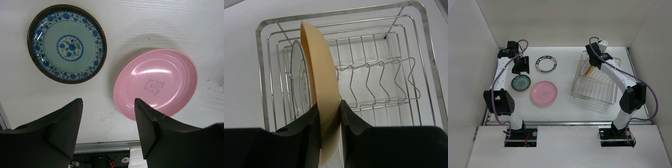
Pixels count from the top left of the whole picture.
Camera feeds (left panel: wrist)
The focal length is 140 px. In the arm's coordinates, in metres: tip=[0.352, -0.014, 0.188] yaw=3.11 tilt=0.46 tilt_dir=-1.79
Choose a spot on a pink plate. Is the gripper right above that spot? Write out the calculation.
Pink plate: pixel (156, 84)
Where the gripper would land: (103, 63)
Offset right in the picture ≈ 0.130 m
Offset up in the picture ≈ -0.062 m
Picture right, in the arm's axes = (cos(yaw), sin(yaw)) = (cos(3.11), sin(3.11)) = (-1.000, 0.032)
Picture up, in the arm's axes = (-sin(yaw), cos(yaw)) = (-0.032, -1.000)
Move = offset right * picture right + offset up * picture up = 0.130 * (-1.000, 0.032) + (-0.062) * (-0.032, -1.000) = (-0.128, 0.066) m
Goal = tip + move = (0.352, -0.014) + (-0.128, 0.066) = (0.224, 0.052) m
Distance to move = sqrt((-0.128)^2 + 0.066^2) = 0.144 m
Lined up (within 0.02 m)? 0.144 >= 0.02, so no
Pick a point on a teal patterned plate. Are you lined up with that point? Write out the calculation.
Teal patterned plate: pixel (67, 44)
Where the gripper would land: (103, 63)
Offset right in the picture ≈ -0.071 m
Offset up in the picture ≈ 0.039 m
Picture right, in the arm's axes = (cos(yaw), sin(yaw)) = (cos(3.11), sin(3.11)) = (-1.000, 0.032)
Picture up, in the arm's axes = (-sin(yaw), cos(yaw)) = (-0.032, -1.000)
Move = offset right * picture right + offset up * picture up = -0.071 * (-1.000, 0.032) + 0.039 * (-0.032, -1.000) = (0.070, -0.041) m
Goal = tip + move = (0.352, -0.014) + (0.070, -0.041) = (0.422, -0.055) m
Distance to move = sqrt(0.070^2 + (-0.041)^2) = 0.081 m
Lined up (within 0.02 m)? 0.081 >= 0.02, so no
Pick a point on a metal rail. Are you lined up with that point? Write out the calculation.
Metal rail: pixel (105, 147)
Where the gripper would land: (103, 63)
Offset right in the picture ≈ -0.004 m
Offset up in the picture ≈ -0.288 m
Picture right, in the arm's axes = (cos(yaw), sin(yaw)) = (cos(3.11), sin(3.11)) = (-1.000, 0.032)
Picture up, in the arm's axes = (-sin(yaw), cos(yaw)) = (-0.032, -1.000)
Move = offset right * picture right + offset up * picture up = -0.004 * (-1.000, 0.032) + (-0.288) * (-0.032, -1.000) = (0.013, 0.288) m
Goal = tip + move = (0.352, -0.014) + (0.013, 0.288) = (0.365, 0.274) m
Distance to move = sqrt(0.013^2 + 0.288^2) = 0.288 m
Lined up (within 0.02 m)? 0.288 >= 0.02, so no
